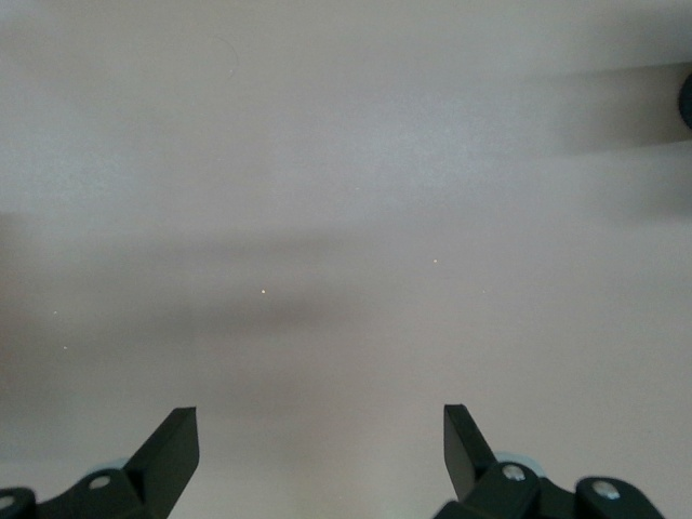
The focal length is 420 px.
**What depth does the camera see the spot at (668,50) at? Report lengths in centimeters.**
Around 52.9 centimeters.

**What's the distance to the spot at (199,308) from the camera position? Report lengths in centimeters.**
Roughly 60.5 centimeters from the viewpoint.

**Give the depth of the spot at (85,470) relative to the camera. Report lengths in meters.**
The camera is 0.654 meters from the spot at (85,470).

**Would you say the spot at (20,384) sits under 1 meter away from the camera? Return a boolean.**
True

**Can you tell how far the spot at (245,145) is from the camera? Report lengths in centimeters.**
It's about 56.5 centimeters away.

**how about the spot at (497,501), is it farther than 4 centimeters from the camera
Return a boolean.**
True

